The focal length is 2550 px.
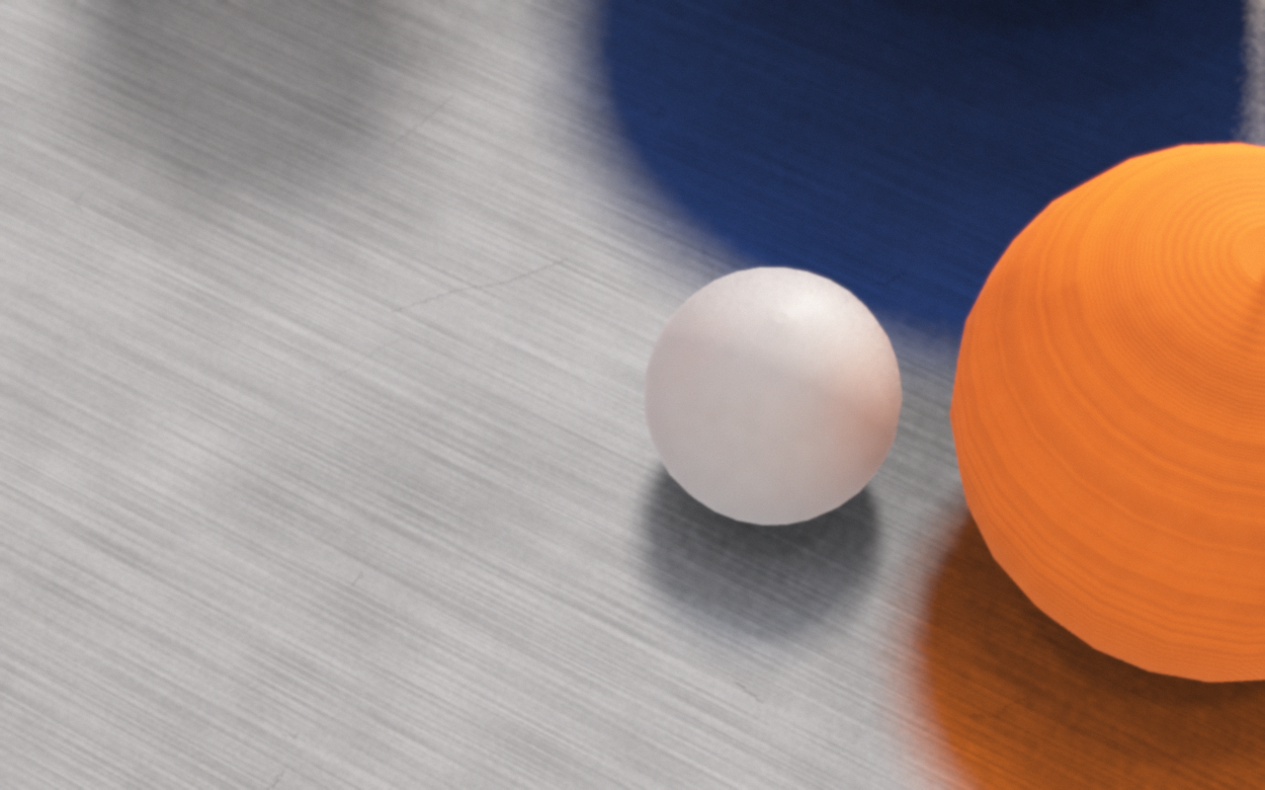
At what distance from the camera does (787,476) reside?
37.9cm

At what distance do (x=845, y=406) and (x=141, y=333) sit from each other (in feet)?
0.403

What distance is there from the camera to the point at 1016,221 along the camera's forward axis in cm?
44.2

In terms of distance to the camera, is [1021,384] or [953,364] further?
[953,364]

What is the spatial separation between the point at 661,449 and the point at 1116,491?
0.076 metres

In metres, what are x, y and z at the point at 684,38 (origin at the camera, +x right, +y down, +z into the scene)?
(0.009, -0.065, 0.465)

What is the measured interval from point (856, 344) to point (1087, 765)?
7.2cm

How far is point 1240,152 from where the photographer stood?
36.3 centimetres

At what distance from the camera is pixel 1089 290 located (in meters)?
0.349

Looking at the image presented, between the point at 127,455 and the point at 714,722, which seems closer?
the point at 714,722

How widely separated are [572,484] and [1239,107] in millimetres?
145

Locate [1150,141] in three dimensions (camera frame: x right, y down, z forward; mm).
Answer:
(92, -45, 453)

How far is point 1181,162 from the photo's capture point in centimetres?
36.2

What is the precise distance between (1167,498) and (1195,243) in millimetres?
36

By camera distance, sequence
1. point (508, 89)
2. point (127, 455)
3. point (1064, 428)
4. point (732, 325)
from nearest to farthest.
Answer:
point (1064, 428), point (732, 325), point (127, 455), point (508, 89)

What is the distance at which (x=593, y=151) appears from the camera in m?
0.449

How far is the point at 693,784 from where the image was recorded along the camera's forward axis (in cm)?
37.8

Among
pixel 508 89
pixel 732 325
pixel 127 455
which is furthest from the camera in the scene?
pixel 508 89

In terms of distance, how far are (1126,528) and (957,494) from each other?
6.7 centimetres

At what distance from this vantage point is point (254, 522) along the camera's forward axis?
403mm

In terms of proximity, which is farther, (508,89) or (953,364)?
(508,89)

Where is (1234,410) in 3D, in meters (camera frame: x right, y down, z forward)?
(0.079, 0.002, 0.336)

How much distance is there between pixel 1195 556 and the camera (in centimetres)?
34.1
